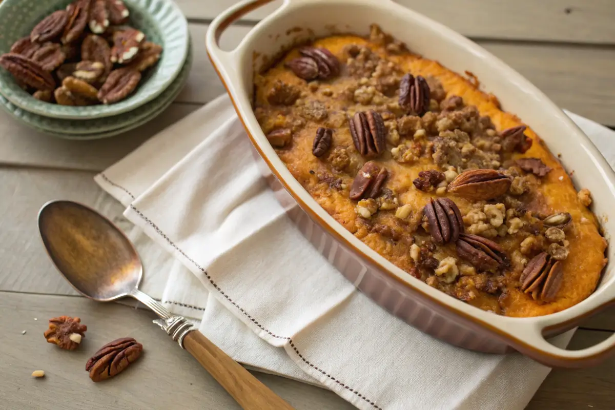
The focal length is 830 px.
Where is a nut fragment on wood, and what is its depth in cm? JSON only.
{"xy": [113, 358], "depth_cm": 47.6}
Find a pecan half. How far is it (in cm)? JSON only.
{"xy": [479, 184], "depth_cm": 46.6}
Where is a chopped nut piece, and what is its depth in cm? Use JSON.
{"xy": [64, 331], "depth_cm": 48.3}
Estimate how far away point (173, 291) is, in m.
0.50
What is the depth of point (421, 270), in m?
0.46
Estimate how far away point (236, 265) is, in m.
0.50
